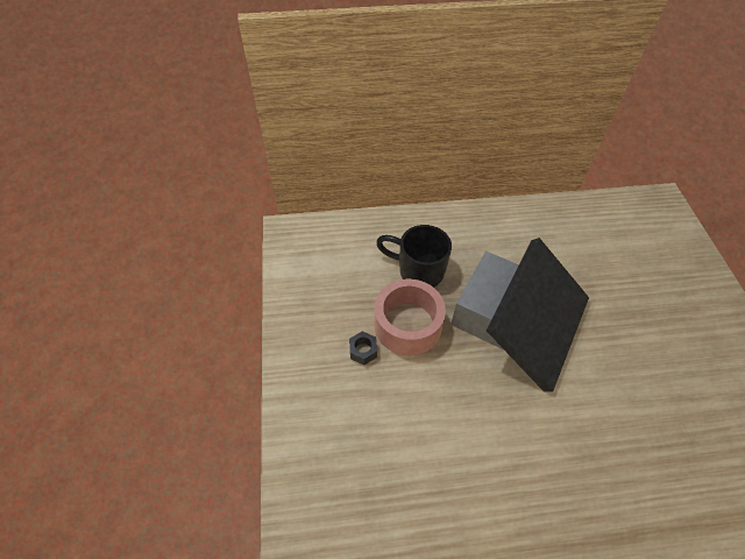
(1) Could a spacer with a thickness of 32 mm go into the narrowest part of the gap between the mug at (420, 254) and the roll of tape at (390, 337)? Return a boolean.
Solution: false
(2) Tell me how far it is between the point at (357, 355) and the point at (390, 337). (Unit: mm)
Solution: 53 mm
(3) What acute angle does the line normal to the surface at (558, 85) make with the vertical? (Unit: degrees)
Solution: 90°
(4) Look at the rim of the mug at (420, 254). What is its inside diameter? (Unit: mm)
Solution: 69 mm
